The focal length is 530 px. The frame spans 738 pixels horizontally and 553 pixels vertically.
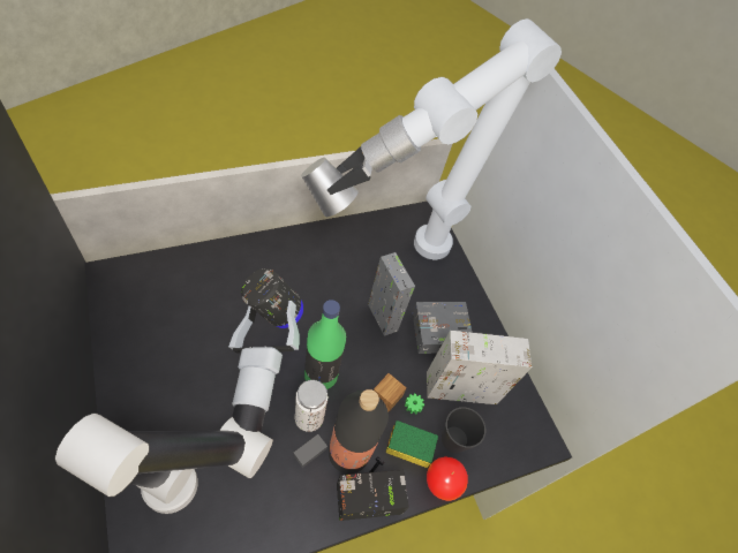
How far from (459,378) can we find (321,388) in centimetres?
29.1

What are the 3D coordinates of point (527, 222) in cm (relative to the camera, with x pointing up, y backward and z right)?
(13.5, -133.8, 39.8)

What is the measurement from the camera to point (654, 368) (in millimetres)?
1042

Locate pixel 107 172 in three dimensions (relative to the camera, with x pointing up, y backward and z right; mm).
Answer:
(518, -2645, -1297)

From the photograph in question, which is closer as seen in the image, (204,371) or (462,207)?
(204,371)

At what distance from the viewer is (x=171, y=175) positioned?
268.8cm

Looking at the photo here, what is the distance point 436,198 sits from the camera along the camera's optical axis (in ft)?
4.225

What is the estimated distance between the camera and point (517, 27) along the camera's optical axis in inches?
38.60

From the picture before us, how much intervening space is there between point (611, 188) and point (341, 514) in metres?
0.816

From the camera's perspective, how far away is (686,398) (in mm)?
983

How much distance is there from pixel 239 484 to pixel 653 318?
0.866m

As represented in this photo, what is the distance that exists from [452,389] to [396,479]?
237 millimetres

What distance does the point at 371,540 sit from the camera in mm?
1887

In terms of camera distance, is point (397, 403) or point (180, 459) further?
point (397, 403)

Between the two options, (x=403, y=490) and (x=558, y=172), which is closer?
(x=403, y=490)

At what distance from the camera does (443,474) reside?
1045 millimetres

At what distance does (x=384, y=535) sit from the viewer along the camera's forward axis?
1903 millimetres
